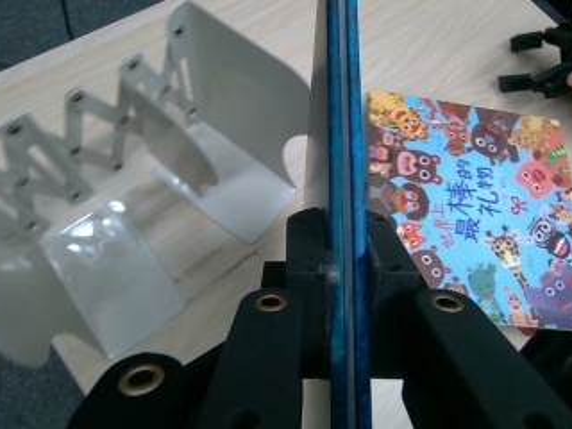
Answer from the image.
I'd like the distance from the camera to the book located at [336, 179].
approx. 9.0 cm
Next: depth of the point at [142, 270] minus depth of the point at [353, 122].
approx. 29.7 cm
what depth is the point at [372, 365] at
approx. 8.1 cm
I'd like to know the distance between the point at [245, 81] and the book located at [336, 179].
approx. 27.2 cm
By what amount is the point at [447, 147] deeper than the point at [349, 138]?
approx. 35.6 cm
